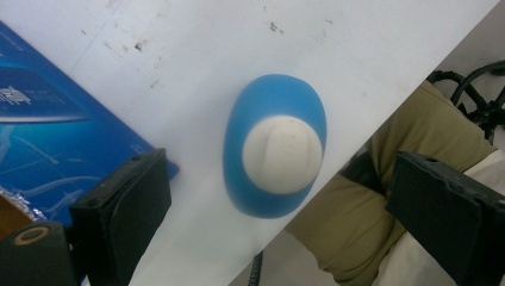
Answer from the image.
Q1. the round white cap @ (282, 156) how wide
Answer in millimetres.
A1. 32 millimetres

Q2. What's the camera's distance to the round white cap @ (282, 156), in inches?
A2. 3.8 inches

